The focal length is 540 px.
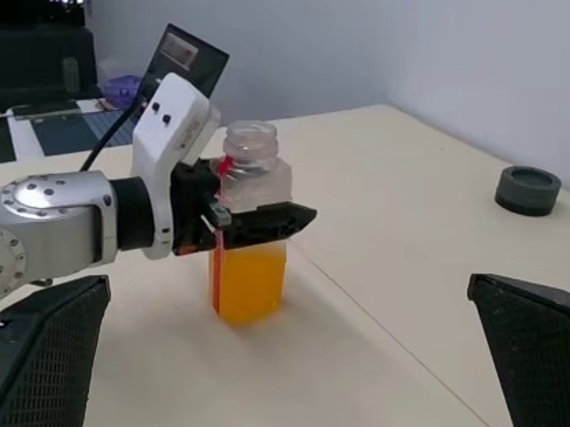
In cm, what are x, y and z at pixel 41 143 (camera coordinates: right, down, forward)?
(-45.3, -13.1, 96.7)

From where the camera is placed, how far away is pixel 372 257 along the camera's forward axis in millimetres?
510

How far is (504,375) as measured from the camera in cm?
9.4

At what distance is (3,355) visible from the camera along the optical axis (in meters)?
0.063

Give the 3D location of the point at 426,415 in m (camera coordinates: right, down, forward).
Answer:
(0.092, 0.132, 0.354)

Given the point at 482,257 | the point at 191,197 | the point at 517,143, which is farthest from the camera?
the point at 517,143

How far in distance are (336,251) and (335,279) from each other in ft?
0.152

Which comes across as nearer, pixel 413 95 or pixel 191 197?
pixel 191 197

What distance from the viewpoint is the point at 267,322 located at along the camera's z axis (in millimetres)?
416

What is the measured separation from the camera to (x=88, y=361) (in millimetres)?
87

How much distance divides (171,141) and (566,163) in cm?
54.8

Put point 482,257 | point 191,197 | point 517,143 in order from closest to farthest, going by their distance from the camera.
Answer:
point 191,197 < point 482,257 < point 517,143

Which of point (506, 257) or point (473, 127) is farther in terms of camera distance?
point (473, 127)

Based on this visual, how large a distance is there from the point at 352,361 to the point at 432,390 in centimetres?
5.6

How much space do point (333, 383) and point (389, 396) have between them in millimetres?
38

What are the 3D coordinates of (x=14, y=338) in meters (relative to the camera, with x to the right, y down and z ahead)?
(-0.035, 0.016, 0.066)

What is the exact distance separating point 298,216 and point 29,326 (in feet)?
1.045

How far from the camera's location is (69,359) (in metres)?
0.077

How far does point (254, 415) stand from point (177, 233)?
127 mm

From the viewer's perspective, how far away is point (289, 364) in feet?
1.246

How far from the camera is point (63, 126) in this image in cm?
104.1

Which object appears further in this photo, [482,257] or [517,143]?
[517,143]

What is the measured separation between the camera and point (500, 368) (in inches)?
3.79
